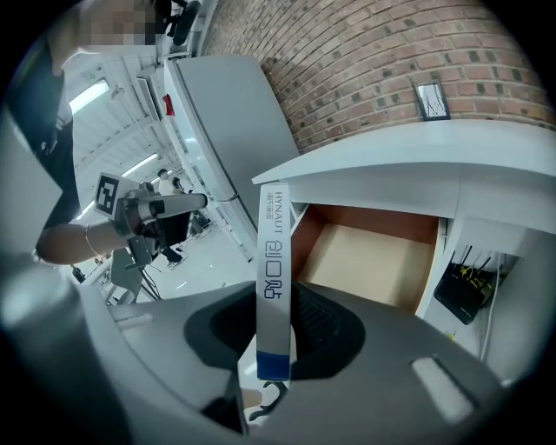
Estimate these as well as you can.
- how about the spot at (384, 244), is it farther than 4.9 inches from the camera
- Yes.
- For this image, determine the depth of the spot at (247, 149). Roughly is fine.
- Along the camera's viewing axis, the spot at (247, 149) is 24 inches out.
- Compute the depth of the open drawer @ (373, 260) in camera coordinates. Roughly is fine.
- From the viewpoint of this photo, the open drawer @ (373, 260) is 9 inches away.
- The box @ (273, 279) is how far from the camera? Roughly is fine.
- The camera is separated from the box @ (273, 279) by 3 inches.
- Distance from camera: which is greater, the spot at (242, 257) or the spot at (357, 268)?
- Comparing the spot at (242, 257) with the spot at (357, 268), the object at greater depth is the spot at (242, 257).
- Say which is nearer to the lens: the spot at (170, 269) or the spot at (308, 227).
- In this photo, of the spot at (170, 269) and the spot at (308, 227), the one closer to the camera is the spot at (308, 227).
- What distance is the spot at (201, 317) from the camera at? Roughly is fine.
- The distance from the camera to the spot at (201, 317) is 2 inches.
